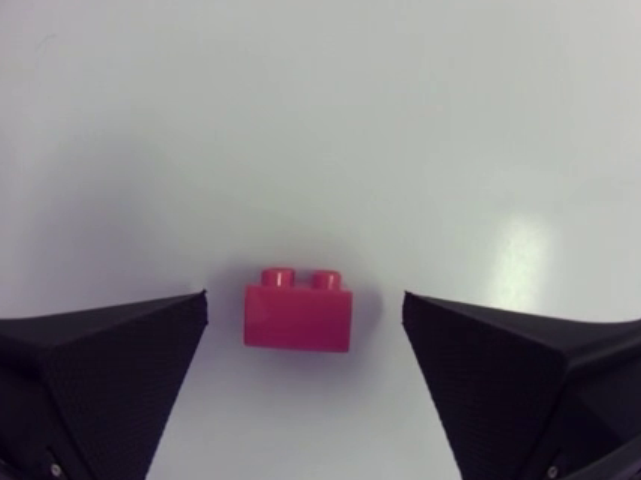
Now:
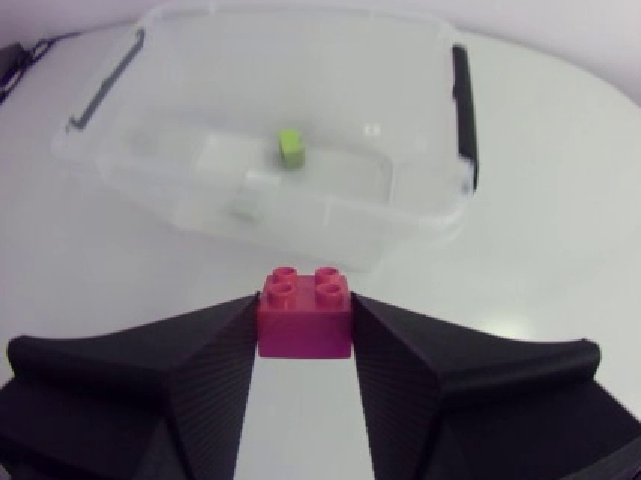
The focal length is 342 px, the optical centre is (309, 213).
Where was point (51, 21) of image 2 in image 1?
out of view
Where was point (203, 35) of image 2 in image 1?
out of view
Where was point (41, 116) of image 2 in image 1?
out of view
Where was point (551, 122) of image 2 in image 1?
out of view
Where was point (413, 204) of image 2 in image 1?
out of view
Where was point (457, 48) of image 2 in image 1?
out of view
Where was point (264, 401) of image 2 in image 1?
[273, 95]
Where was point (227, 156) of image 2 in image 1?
out of view
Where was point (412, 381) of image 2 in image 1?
on the gripper
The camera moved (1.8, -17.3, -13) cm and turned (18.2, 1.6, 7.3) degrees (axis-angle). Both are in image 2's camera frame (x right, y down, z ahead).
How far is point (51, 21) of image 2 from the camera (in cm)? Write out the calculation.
Same point in image 1: out of view, so can't triangulate
Estimated depth ≈ 55.0 cm
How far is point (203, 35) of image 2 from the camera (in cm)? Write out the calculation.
Same point in image 1: out of view, so can't triangulate
Estimated depth ≈ 28.4 cm
